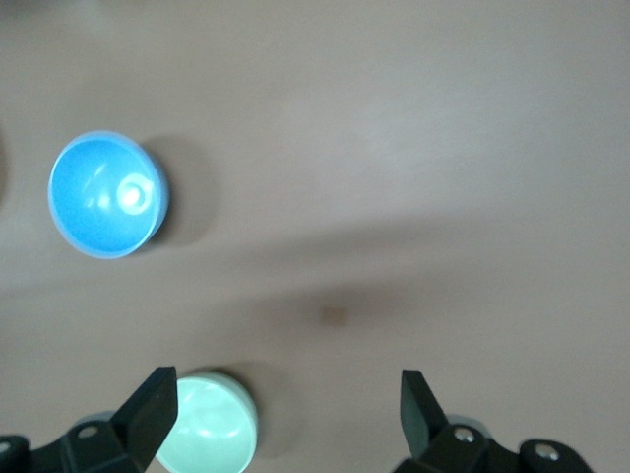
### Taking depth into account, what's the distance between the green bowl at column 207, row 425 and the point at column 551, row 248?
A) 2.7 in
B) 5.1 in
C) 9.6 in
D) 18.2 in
D

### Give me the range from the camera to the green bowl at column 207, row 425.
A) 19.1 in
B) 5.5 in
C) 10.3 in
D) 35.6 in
A

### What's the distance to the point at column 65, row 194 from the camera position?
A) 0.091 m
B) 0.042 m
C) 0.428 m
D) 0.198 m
C

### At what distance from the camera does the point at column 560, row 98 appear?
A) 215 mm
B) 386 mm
B

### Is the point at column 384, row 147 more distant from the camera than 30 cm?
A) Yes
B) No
A

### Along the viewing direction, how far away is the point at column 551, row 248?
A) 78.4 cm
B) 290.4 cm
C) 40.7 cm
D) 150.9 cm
C

